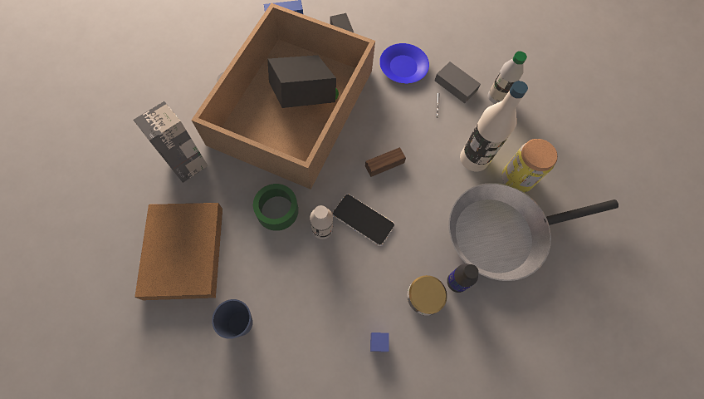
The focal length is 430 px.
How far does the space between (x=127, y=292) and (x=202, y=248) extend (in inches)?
7.63

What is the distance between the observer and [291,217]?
998mm

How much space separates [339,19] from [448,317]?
0.874 meters

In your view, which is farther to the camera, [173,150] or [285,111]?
[285,111]

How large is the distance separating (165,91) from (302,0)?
1.618 feet

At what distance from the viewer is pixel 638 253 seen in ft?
3.401

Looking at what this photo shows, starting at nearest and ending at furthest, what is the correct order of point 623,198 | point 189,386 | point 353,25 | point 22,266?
1. point 189,386
2. point 22,266
3. point 623,198
4. point 353,25

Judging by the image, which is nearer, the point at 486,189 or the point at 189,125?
the point at 486,189

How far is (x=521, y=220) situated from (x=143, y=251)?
0.890 m

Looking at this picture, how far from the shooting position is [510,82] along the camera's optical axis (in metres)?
1.097

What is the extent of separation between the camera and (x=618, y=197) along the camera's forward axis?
1.092 m

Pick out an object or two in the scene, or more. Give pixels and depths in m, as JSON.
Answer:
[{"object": "cube", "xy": [379, 342], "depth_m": 0.905}, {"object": "bottle", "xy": [507, 77], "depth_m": 1.086}, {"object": "box", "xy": [301, 81], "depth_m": 1.020}]

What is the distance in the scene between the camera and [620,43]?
1284 mm

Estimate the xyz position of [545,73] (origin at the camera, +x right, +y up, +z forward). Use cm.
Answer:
(55.7, 36.2, 123.2)

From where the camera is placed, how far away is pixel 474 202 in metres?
1.069

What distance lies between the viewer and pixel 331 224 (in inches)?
37.95

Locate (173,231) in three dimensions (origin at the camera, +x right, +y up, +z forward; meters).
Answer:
(-0.406, -0.073, 0.974)

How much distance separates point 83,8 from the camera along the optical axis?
4.147ft
